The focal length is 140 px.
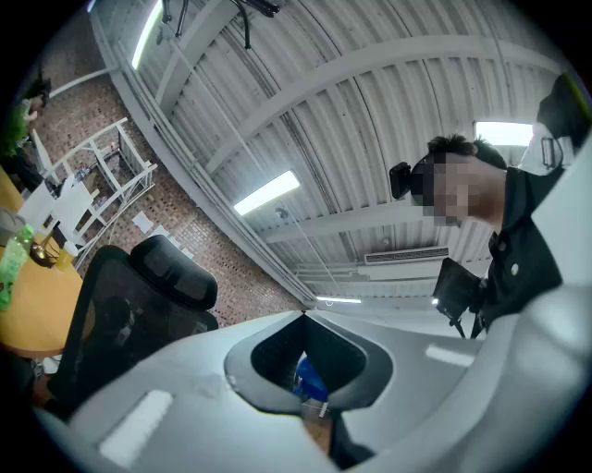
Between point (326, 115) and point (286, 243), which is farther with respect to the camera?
point (286, 243)

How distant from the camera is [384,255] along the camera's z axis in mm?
2132

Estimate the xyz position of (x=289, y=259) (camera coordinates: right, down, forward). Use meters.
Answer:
(-0.229, 0.513, 3.539)

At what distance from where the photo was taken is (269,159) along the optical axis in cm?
182.4

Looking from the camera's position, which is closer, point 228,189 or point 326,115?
point 326,115

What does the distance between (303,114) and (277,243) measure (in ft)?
8.266

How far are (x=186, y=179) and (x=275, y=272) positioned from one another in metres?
2.763

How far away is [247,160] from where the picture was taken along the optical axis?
190.0cm

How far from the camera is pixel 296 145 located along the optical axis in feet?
5.111

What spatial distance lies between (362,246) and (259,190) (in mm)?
1955

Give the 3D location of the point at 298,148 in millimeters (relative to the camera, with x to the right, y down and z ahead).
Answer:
(-8, -1145, 1578)

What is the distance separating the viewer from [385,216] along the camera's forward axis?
163.5cm

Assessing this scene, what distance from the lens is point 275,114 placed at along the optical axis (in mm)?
1192

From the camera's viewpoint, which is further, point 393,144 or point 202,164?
point 202,164

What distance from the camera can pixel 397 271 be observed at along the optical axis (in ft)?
6.955

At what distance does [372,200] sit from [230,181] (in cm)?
236.1

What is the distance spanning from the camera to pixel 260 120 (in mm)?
1243

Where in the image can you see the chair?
(139, 297)
